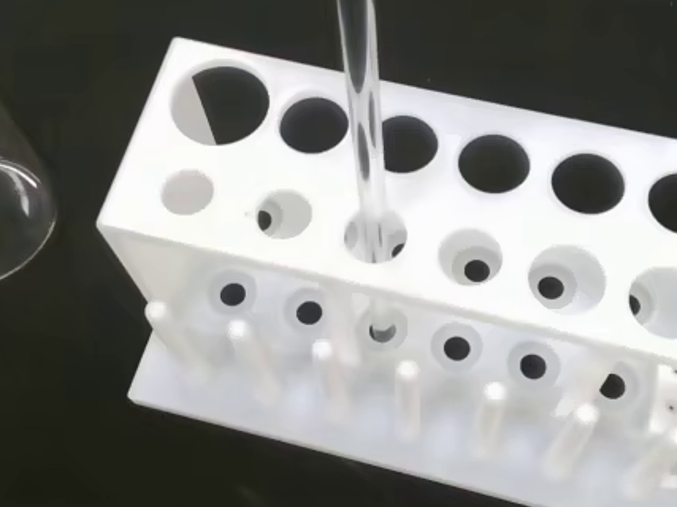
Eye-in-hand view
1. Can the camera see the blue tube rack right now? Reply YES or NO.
NO
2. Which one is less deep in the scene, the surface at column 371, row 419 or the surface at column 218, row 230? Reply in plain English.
Measured from the camera, the closer of the surface at column 371, row 419 and the surface at column 218, row 230 is the surface at column 218, row 230.
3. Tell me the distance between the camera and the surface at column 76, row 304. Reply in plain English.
The surface at column 76, row 304 is at a depth of 14.7 inches.
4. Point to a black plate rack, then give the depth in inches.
I can't see the black plate rack here.
